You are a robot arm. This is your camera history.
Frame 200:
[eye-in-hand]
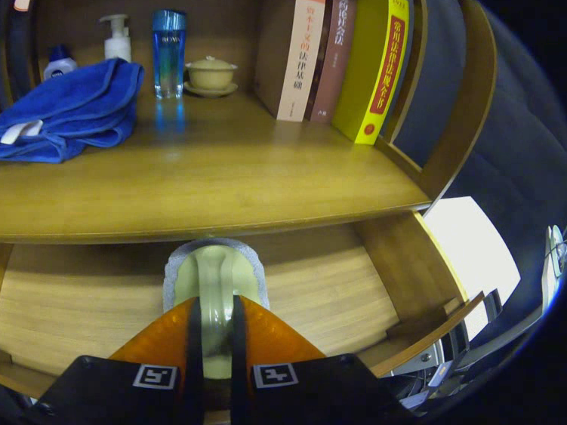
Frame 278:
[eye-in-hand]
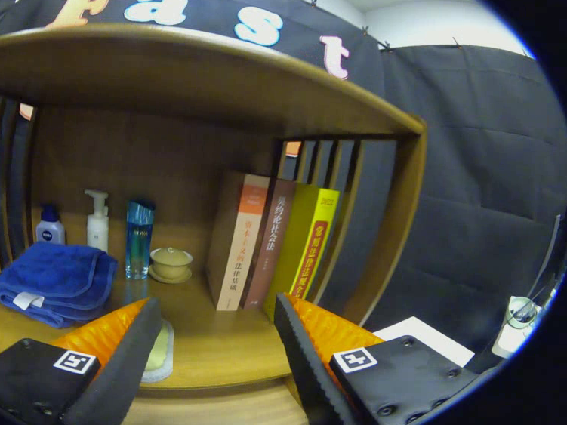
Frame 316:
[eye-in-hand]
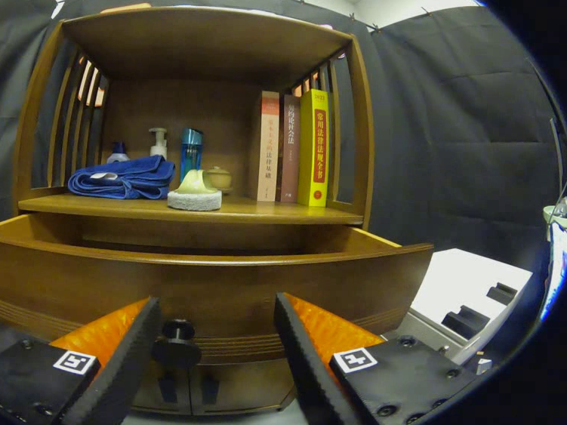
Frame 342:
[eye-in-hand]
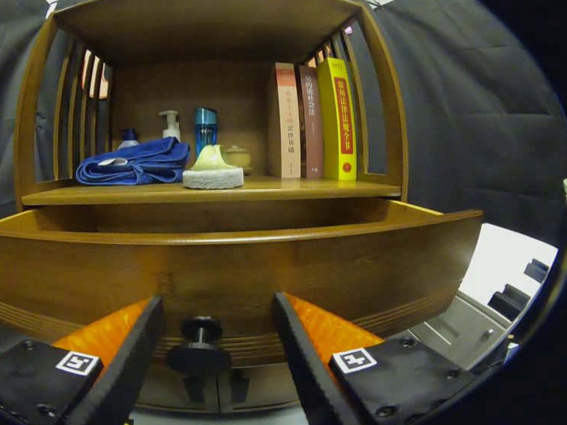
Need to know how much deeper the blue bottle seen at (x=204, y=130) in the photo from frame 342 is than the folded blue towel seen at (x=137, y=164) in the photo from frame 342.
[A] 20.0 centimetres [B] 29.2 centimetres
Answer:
A
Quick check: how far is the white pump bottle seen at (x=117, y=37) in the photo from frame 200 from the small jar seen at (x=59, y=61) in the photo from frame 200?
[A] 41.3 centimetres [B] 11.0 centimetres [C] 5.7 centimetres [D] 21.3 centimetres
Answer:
B
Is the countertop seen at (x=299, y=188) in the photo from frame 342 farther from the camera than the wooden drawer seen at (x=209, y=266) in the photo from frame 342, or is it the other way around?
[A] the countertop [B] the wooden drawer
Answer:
A
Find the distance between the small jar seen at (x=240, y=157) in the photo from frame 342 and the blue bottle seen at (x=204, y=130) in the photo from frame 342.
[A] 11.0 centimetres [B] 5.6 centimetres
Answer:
A
